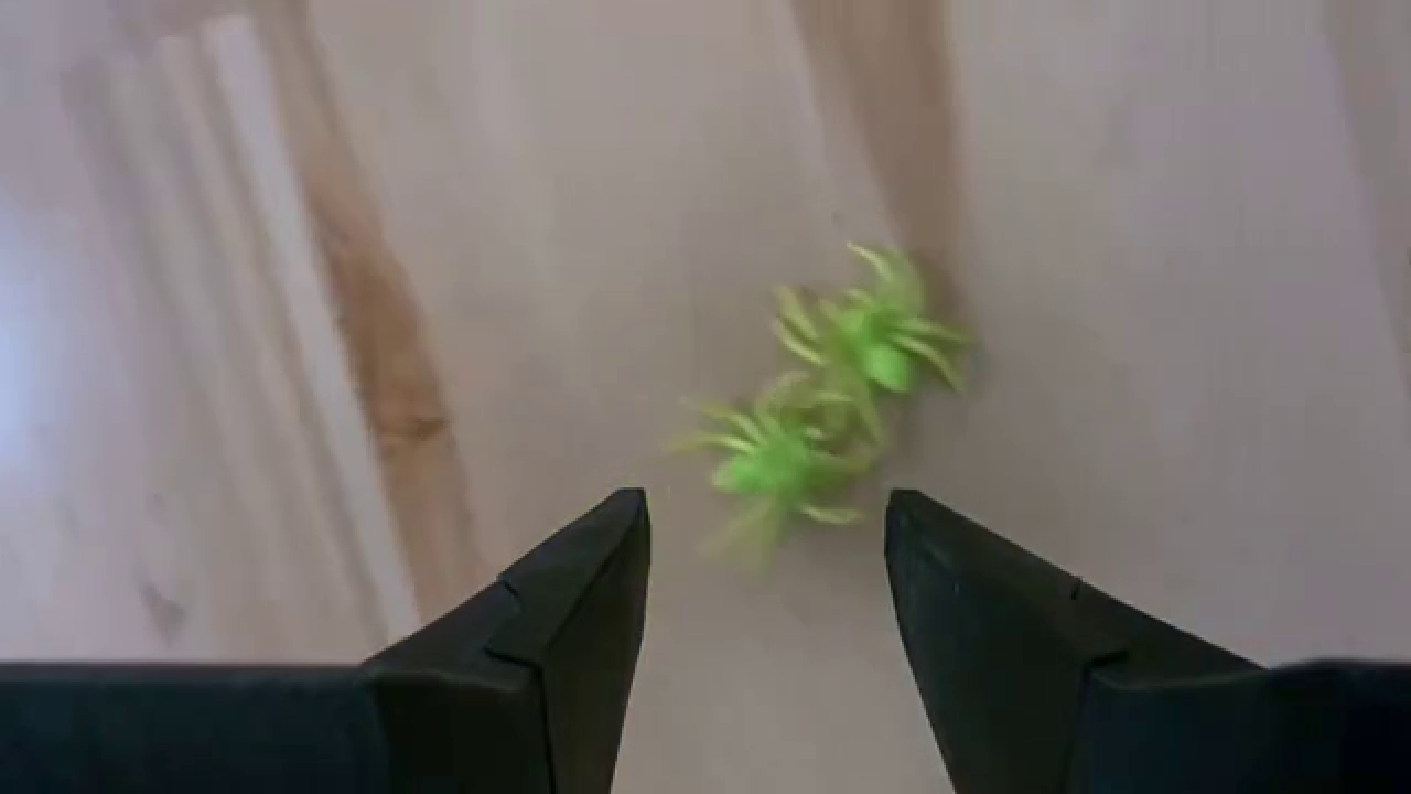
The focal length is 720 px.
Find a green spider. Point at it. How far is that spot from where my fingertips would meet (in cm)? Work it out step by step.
Where the fingertips would meet: at (776, 528), depth ≈ 11.0 cm
Green spider: at (874, 331), depth ≈ 12.6 cm
Ahead = object depth - fingertip depth = 12.6 - 11.0 = 1.6 cm
Right of the fingertips ≈ 1.9 cm
Down from the fingertips ≈ -3.2 cm
Distance = sqrt(ahead^2 + right^2 + down^2) = sqrt(1.6^2 + 1.9^2 + (-3.2)^2) = 4.1 cm
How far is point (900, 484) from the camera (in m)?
0.128
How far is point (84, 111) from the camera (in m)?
0.132
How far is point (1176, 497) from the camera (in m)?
0.126
